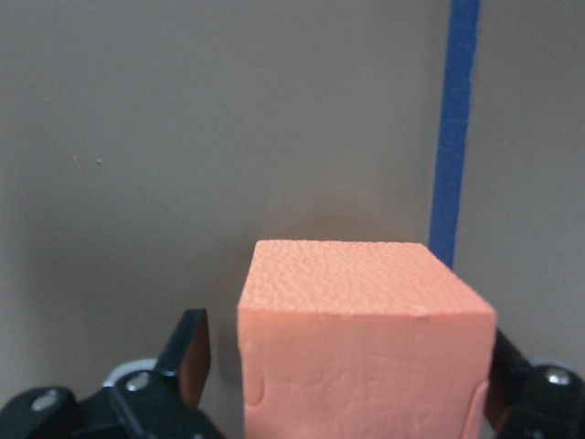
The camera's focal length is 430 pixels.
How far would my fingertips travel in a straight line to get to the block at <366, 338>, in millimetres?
roughly 63 mm

